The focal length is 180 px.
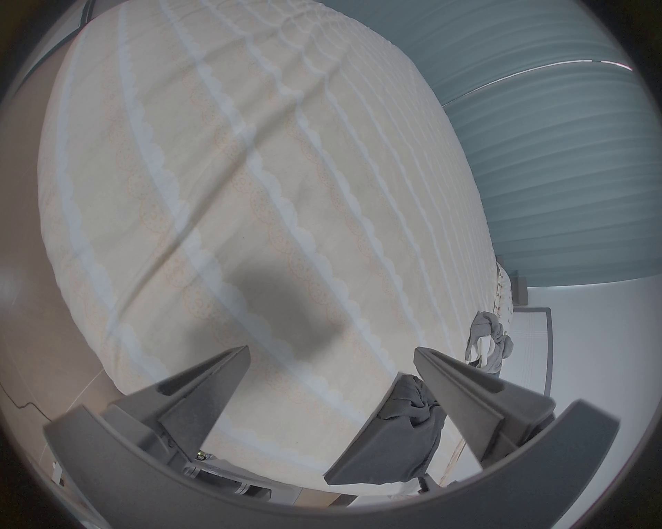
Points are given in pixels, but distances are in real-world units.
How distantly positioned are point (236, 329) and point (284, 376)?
5.9 cm

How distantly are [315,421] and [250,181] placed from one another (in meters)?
0.232

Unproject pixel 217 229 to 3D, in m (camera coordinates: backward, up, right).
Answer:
(-0.113, 0.025, -0.080)

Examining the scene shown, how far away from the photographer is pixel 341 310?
6.83 inches

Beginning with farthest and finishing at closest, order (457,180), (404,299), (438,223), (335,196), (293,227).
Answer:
(457,180) → (438,223) → (404,299) → (335,196) → (293,227)

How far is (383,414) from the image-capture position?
0.622ft

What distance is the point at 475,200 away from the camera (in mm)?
744

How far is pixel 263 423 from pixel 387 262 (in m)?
0.216

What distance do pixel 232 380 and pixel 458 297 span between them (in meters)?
0.497

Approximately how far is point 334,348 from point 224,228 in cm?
14.3

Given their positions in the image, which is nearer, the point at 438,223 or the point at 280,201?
the point at 280,201

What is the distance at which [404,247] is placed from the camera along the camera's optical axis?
0.247 metres

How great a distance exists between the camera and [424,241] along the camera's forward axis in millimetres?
290

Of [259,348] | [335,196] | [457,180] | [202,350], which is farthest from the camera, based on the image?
[457,180]

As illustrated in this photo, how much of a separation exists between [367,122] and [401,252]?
209mm

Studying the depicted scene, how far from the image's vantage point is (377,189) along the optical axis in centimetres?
22.2

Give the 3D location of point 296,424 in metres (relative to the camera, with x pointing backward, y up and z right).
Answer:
(-0.132, -0.152, -0.033)

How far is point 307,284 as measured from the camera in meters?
0.154

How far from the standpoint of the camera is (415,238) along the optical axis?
0.885ft

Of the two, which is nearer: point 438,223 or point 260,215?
point 260,215

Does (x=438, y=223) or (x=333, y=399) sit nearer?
(x=333, y=399)

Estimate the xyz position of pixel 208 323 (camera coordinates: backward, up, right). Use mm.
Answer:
(-105, -41, -84)

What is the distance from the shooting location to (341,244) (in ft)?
0.589
